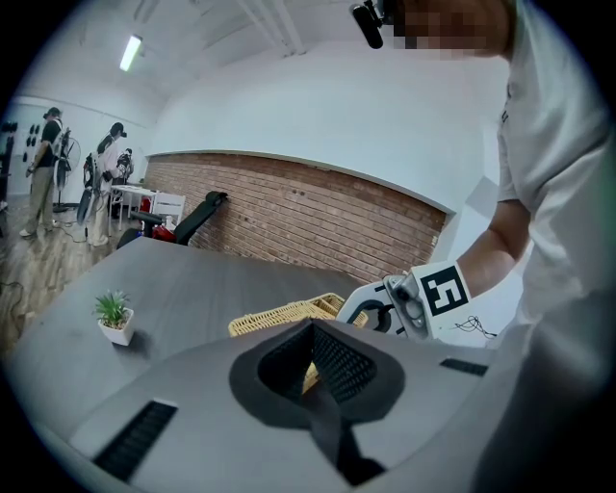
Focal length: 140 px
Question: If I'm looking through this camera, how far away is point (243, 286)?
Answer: 45.6 cm

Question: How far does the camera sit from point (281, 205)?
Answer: 117.3 cm

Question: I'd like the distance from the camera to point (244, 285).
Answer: 46.6 cm

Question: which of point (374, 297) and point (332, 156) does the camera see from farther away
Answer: Point (332, 156)

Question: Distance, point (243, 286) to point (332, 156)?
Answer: 94.6 cm

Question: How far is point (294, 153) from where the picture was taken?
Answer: 96.4 cm

